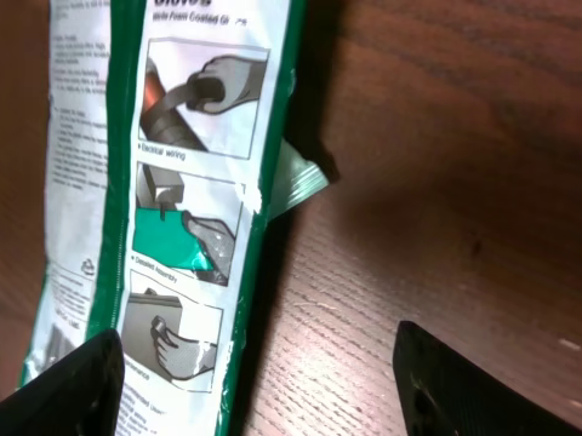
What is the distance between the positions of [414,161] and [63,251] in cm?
16.9

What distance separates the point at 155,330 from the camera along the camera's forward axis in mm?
160

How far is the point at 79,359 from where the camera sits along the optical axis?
73 mm

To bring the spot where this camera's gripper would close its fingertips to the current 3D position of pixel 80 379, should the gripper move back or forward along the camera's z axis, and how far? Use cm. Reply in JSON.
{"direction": "back", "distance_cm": 2.3}

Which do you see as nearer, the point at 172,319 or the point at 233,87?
the point at 233,87

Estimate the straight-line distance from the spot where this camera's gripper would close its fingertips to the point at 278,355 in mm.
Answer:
76

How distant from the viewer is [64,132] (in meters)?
0.181

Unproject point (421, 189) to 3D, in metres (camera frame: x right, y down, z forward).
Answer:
(0.046, -0.010, 0.146)

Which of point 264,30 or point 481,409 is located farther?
point 264,30

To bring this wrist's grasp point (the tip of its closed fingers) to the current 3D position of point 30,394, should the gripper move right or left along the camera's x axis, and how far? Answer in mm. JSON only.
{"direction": "left", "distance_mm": 33}

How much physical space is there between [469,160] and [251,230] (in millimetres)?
79

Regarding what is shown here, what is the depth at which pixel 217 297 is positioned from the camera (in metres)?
0.146

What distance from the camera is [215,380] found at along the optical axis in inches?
5.97

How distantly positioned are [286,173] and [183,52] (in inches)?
2.28

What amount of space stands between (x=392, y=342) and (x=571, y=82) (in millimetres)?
103

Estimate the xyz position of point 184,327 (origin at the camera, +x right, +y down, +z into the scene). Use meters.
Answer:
(-0.042, 0.044, 0.153)

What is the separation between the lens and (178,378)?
0.156 metres

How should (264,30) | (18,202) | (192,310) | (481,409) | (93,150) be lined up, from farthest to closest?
(18,202) > (93,150) > (192,310) > (264,30) > (481,409)

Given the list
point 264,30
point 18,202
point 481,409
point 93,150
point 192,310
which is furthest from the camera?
point 18,202

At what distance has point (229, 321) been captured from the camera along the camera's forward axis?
0.146 m

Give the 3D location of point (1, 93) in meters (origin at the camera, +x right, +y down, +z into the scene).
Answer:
(-0.192, -0.083, 0.241)

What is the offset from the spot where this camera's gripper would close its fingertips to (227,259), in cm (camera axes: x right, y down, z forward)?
(-1.4, -1.9, 4.9)

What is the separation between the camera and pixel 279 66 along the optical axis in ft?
0.428

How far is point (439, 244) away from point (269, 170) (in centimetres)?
6.5

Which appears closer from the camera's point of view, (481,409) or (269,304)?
(481,409)

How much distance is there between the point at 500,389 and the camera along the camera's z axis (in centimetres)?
6.6

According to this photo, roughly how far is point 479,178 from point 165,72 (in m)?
0.118
